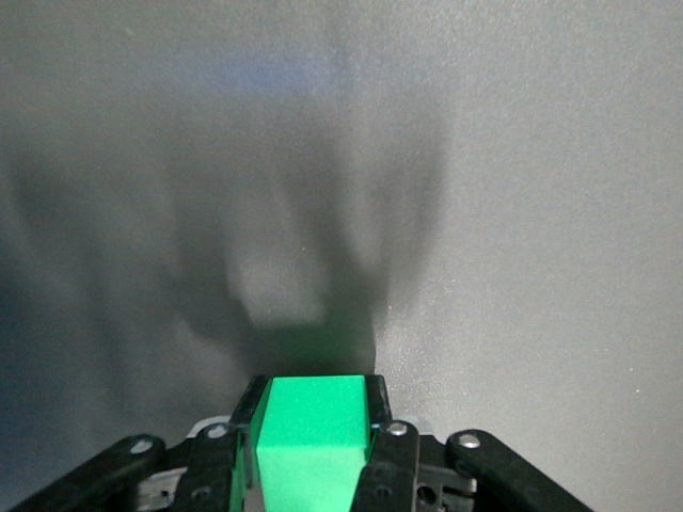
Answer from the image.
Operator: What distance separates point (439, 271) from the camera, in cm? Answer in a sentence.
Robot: The distance between the lens and point (439, 271) is 14.7 centimeters.
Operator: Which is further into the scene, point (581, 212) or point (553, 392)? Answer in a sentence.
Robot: As for point (581, 212) and point (553, 392), the farther away is point (553, 392).
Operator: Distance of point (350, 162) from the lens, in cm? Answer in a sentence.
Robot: Along the camera's viewing axis, point (350, 162) is 13.2 centimeters out.
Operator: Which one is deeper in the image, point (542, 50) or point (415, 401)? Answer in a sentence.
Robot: Seen from the camera, of point (415, 401) and point (542, 50) the further one is point (415, 401).
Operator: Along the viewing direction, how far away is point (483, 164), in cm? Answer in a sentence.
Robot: Measured from the camera, point (483, 164) is 13.3 centimeters away.
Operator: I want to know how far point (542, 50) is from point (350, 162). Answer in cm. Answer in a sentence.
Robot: A string stretched from point (542, 50) to point (350, 162) would measure 6.5 centimeters.
